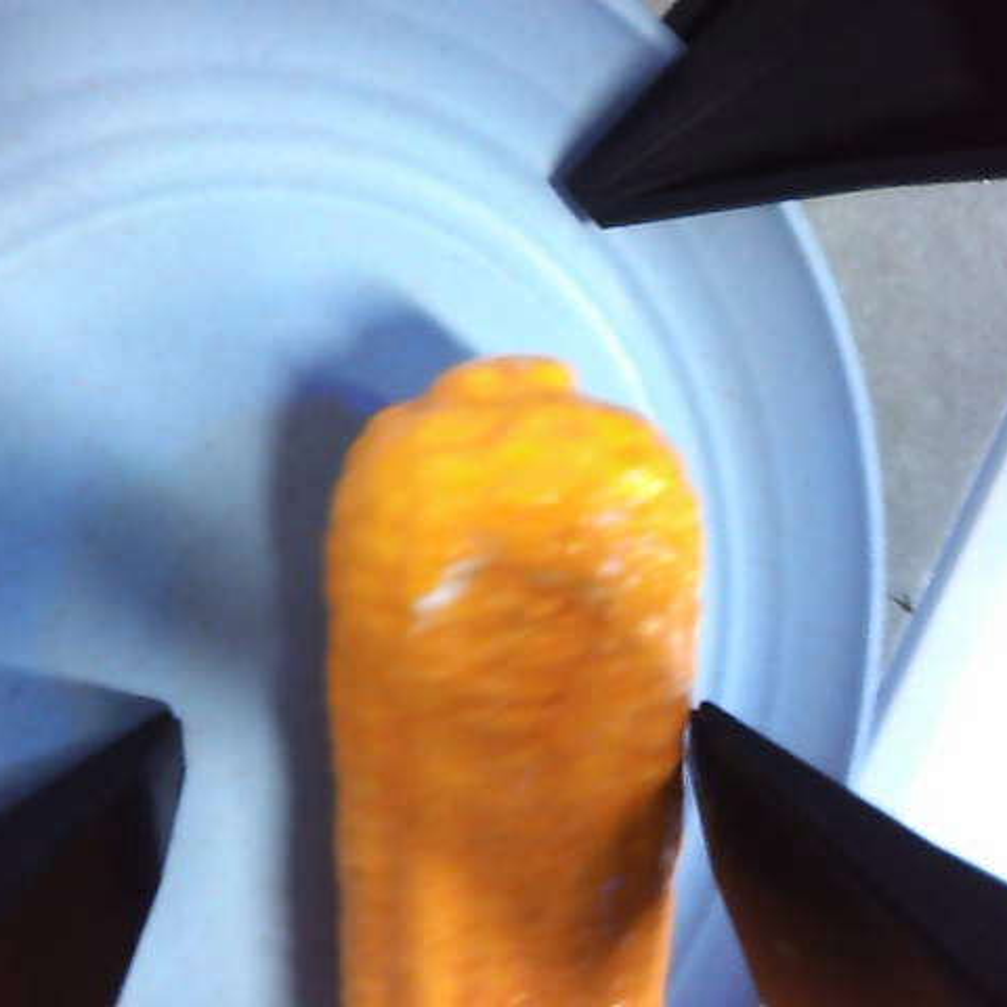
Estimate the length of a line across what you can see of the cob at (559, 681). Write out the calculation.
Actual size ≈ 4.6 cm
Edge pixels: (328, 681), (693, 681)
Apparent size = 693 - 328 = 365 px
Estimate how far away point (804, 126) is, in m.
0.144
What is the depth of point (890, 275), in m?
0.315
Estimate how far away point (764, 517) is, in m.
0.188
